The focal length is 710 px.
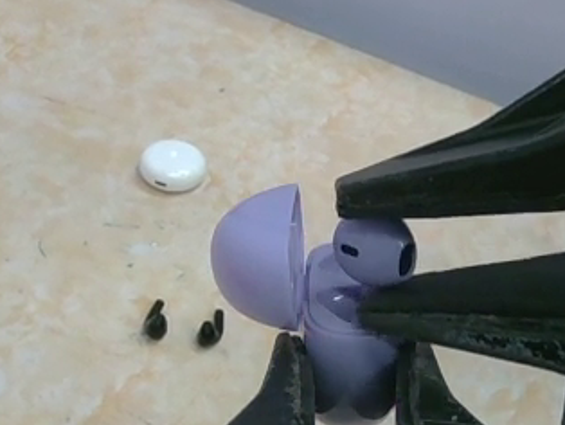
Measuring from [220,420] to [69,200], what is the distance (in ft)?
0.683

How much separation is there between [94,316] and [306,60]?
0.387 meters

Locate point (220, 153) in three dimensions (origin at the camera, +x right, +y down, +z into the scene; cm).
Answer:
(-5.0, -4.7, 59.2)

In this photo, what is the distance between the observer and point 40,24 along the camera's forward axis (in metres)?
0.696

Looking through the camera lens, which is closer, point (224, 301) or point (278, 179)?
point (224, 301)

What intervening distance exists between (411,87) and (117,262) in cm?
38.5

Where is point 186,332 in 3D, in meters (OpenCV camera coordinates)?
(-0.060, 0.076, 0.449)

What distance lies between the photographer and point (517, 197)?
100 millimetres

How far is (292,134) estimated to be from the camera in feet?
2.067

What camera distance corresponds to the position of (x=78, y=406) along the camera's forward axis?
0.400m

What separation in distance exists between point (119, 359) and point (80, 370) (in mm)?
23

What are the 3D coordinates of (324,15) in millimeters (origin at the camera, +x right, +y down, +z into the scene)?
(52, -231, 844)

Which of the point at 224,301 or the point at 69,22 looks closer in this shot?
the point at 224,301

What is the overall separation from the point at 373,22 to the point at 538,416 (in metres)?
0.526

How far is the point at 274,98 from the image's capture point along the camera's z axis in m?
0.672

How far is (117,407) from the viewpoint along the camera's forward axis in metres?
0.402

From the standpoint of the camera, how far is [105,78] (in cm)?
64.7

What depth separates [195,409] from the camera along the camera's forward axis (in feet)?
1.338

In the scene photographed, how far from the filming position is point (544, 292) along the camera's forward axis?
4.42 inches

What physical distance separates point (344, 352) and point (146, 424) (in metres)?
0.297

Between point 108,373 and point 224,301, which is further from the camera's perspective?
point 224,301

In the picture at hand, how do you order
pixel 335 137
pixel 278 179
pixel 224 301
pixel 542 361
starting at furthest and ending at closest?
pixel 335 137
pixel 278 179
pixel 224 301
pixel 542 361

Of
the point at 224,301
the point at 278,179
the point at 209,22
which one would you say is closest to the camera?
the point at 224,301
